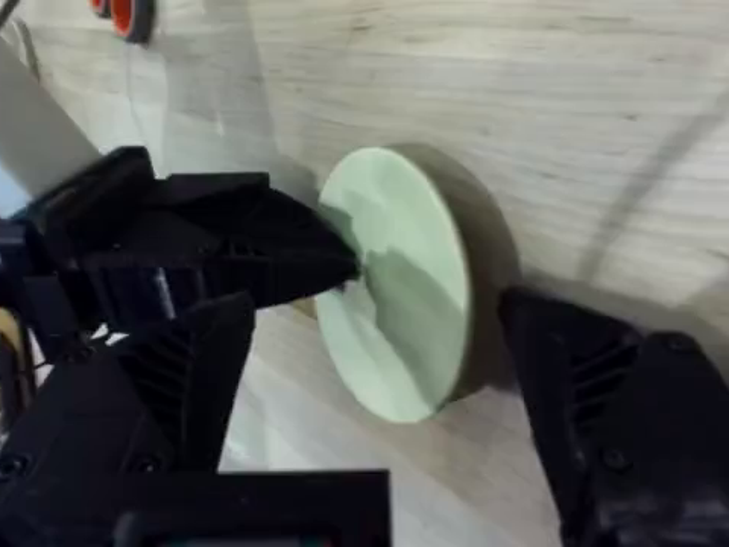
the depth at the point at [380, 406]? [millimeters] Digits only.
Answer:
243
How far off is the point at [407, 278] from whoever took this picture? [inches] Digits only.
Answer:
8.7
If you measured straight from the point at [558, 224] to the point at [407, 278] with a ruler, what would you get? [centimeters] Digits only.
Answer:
6.1
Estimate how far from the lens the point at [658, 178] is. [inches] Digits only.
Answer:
6.4
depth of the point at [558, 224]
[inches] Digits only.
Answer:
7.4
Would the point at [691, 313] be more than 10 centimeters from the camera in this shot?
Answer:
yes
